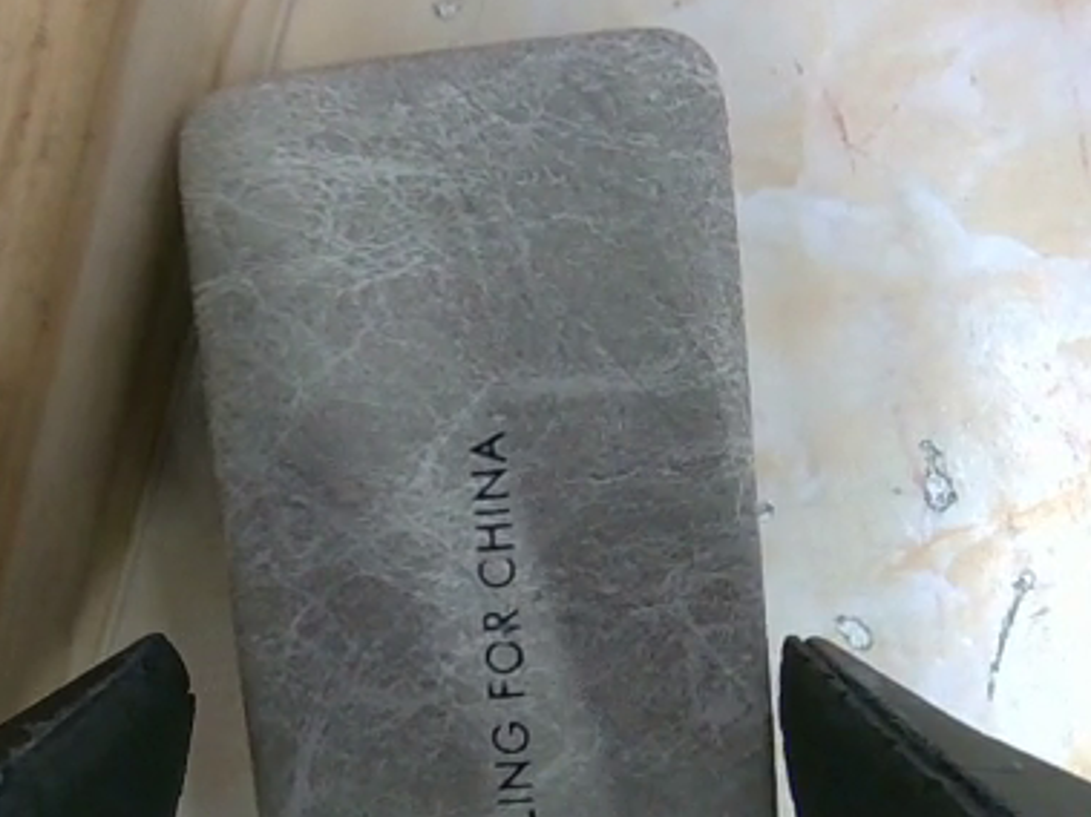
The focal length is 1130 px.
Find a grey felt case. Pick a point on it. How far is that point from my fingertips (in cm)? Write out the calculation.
Where the fingertips would meet: pixel (485, 670), depth ≈ 14.9 cm
Grey felt case: pixel (467, 257), depth ≈ 13.1 cm
Forward = object depth - fingertip depth = 13.1 - 14.9 = -1.8 cm
Right of the fingertips ≈ -0.2 cm
Down from the fingertips ≈ -5.0 cm
Distance = sqrt(forward^2 + right^2 + down^2) = sqrt((-1.8)^2 + (-0.2)^2 + (-5.0)^2) = 5.3 cm
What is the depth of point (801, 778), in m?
0.140
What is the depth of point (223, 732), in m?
0.178
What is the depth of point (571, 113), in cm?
12.9
